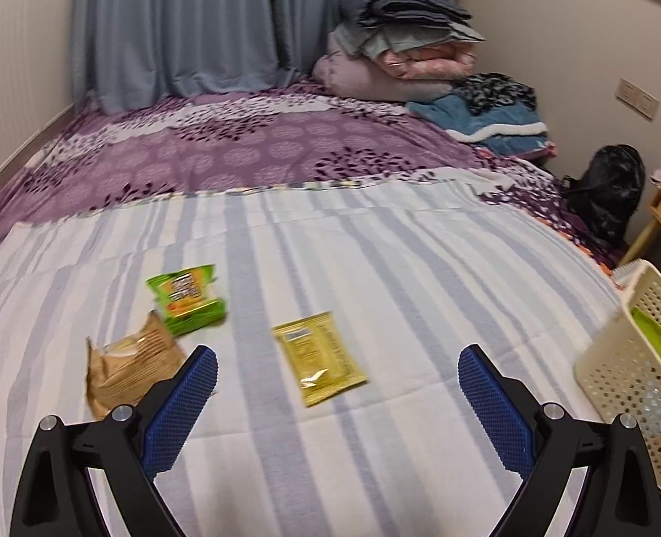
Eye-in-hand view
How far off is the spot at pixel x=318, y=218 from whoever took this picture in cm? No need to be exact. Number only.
44

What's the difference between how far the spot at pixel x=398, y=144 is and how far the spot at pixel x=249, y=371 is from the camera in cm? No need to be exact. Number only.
60

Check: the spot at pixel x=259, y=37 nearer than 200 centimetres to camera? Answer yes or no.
yes

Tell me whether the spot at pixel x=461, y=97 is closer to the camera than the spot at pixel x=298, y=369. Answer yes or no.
no

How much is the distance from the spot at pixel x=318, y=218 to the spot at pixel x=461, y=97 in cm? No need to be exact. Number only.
103

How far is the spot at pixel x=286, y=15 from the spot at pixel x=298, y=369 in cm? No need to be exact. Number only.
135

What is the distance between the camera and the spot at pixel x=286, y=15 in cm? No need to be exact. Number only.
94

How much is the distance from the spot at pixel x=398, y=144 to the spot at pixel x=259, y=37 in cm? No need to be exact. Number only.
79

